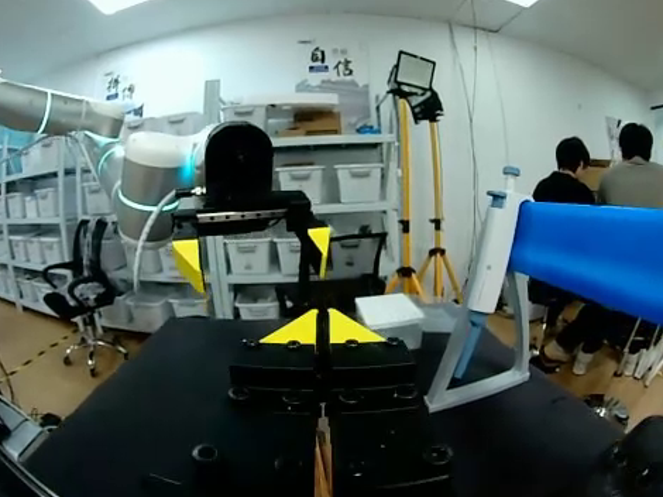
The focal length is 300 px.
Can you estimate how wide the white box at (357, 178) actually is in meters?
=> 0.26
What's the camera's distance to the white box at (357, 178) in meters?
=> 1.78
